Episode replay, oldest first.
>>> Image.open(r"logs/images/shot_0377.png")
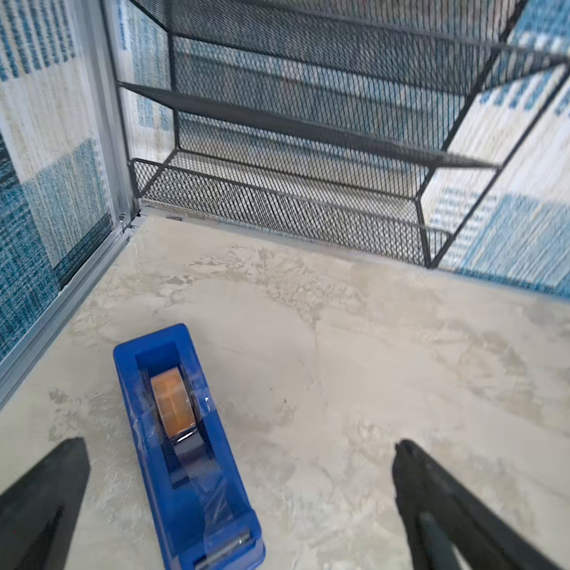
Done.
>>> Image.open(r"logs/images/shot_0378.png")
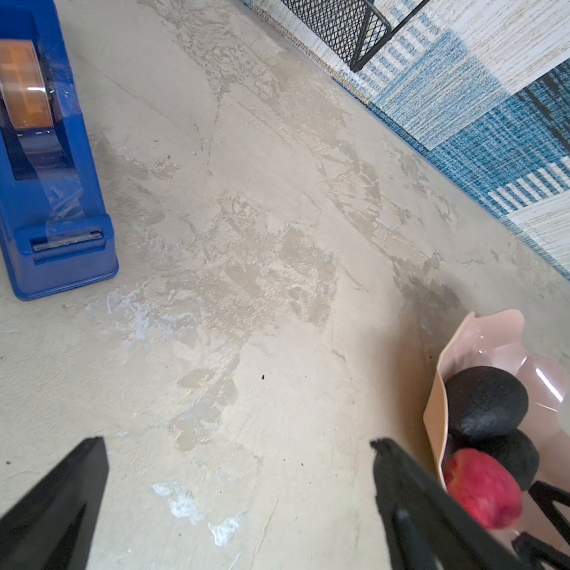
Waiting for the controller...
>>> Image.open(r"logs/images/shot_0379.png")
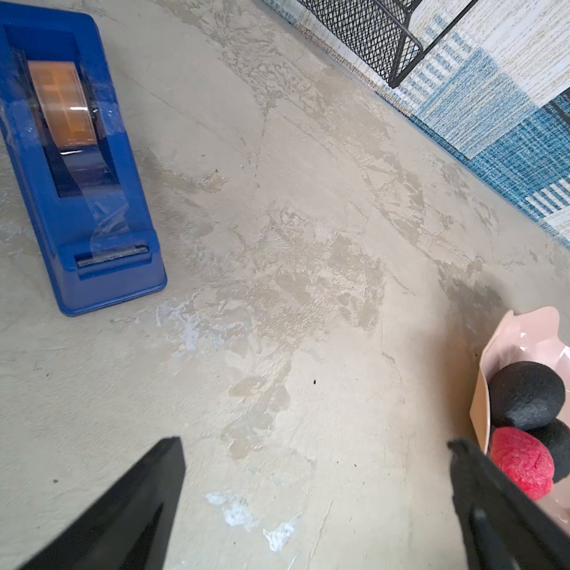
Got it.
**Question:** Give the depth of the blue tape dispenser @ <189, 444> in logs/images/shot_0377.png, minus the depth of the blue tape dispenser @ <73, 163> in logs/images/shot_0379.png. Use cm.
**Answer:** 3.2 centimeters.

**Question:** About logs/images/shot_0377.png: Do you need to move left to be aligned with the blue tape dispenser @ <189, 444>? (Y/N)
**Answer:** Y.

